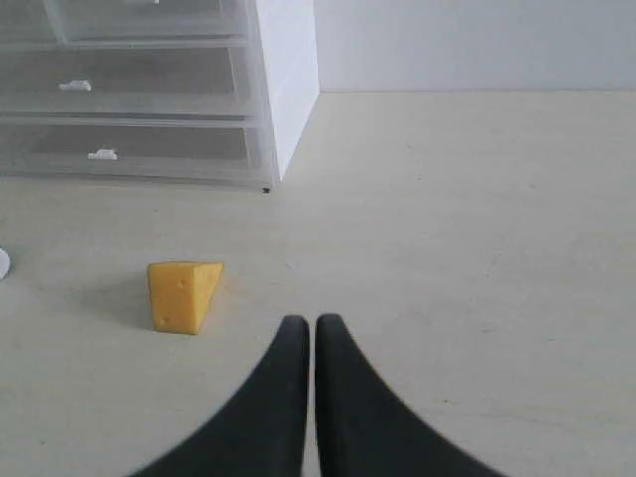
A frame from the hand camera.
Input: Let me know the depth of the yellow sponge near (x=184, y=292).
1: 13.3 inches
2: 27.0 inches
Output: 1
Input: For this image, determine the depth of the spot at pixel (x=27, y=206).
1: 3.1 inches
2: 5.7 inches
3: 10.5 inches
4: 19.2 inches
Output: 4
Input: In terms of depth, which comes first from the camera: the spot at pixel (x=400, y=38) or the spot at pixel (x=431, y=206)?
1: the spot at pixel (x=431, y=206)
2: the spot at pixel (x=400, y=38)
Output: 1
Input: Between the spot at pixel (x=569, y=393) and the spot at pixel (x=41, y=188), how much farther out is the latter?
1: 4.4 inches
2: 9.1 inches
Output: 2
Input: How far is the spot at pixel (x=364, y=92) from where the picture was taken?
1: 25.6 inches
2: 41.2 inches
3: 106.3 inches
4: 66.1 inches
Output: 1
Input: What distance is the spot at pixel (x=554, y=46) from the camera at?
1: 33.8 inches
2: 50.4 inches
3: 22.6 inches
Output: 3
